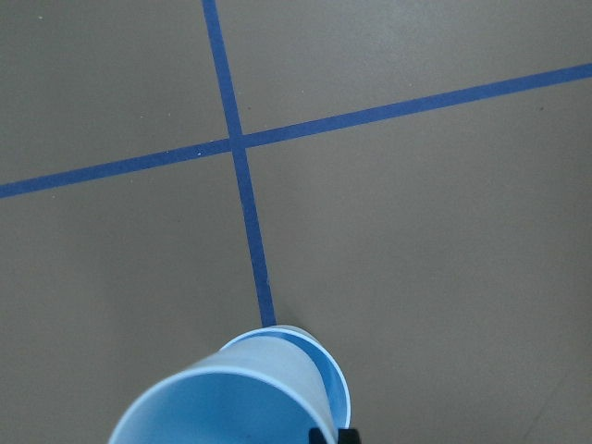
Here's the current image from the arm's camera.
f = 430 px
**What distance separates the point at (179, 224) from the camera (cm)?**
30.5 centimetres.

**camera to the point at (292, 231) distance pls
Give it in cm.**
The point at (292, 231) sits about 30.1 centimetres away.

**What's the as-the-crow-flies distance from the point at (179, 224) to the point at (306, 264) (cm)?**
That's roughly 9.5 centimetres.

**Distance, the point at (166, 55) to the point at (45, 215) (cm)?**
~14.6 centimetres

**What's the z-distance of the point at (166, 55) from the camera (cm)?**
Its depth is about 31.3 centimetres.

